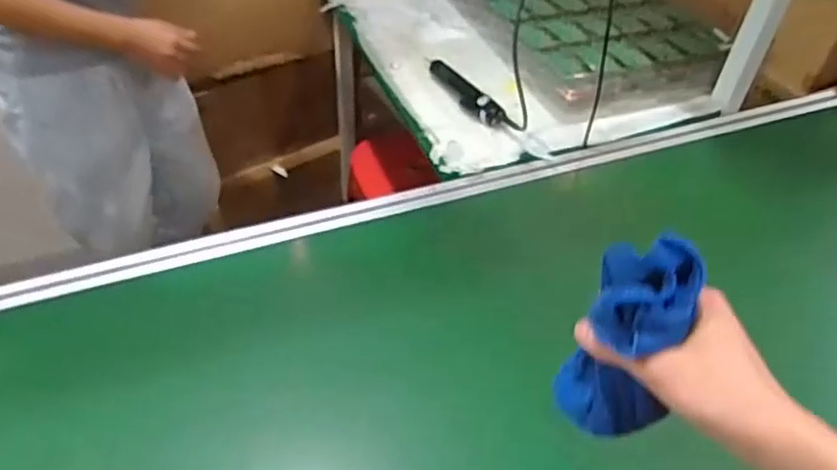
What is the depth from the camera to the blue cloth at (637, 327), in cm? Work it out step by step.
Edges: (663, 234), (602, 436)
True size across the line of sight ≈ 13.0 cm
Apparent size = √((663 − 602)² + (436 − 234)²) = 211 px
Focal length ≈ 630 px
Depth = focal length × true size / apparent size = 630 × 13.0 / 211 = 38.8 cm
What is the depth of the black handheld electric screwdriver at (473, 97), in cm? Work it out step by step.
Edges: (429, 66), (504, 123)
True size across the line of sight ≈ 17.0 cm
Apparent size = √((504 − 429)² + (123 − 66)²) = 94 px
Depth = focal length × true size / apparent size = 630 × 17.0 / 94 = 113.9 cm
